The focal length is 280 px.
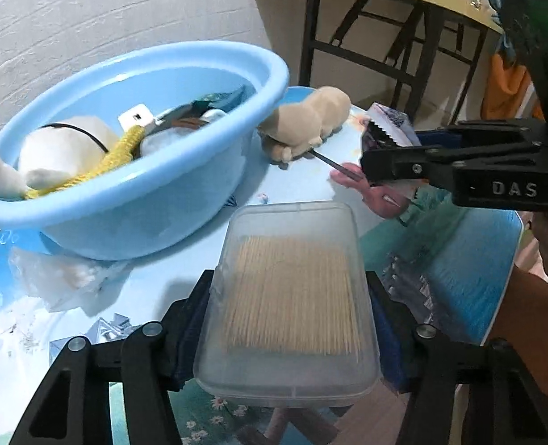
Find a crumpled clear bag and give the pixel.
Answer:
[63,276]

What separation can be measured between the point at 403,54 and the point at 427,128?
44.5cm

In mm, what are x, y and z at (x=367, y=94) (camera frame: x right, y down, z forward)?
(514, -706, 1337)

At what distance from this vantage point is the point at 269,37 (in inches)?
28.52

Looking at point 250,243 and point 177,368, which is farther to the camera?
point 250,243

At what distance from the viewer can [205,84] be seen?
0.803ft

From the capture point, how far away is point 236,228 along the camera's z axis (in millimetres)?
136

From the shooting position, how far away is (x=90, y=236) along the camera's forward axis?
0.397ft

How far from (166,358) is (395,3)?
4.718ft

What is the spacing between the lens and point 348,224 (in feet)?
0.410

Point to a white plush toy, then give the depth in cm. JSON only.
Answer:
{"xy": [63, 151], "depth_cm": 11.3}

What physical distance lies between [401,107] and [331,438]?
171.0 centimetres

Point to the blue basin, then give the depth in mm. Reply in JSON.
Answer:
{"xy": [179, 191], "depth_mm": 132}

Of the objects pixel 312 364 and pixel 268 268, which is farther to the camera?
pixel 268 268

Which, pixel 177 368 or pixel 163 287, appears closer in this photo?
pixel 177 368

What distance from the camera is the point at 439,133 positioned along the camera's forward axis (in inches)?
6.11

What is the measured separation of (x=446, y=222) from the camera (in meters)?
0.196

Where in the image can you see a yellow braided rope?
[116,155]

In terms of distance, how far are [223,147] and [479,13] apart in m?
0.635

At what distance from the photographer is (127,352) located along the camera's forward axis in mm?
66

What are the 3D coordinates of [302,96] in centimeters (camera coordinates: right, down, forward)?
(3.7, -17.0, 34.3)
